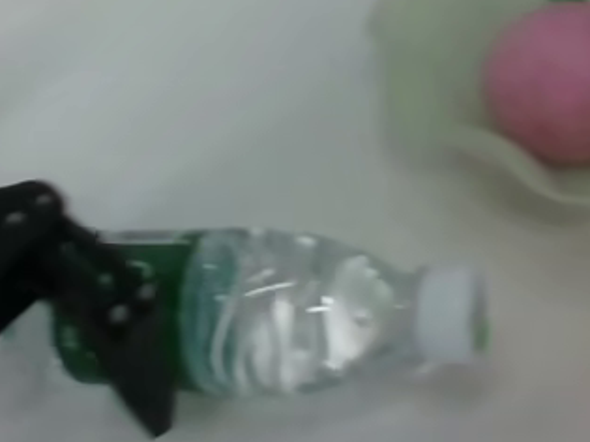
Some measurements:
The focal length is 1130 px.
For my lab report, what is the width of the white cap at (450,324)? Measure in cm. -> About 2.5 cm
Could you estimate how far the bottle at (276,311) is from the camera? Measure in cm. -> About 38.4 cm
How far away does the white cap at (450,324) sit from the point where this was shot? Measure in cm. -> About 37.0 cm
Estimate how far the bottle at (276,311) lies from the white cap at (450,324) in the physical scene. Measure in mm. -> About 58 mm
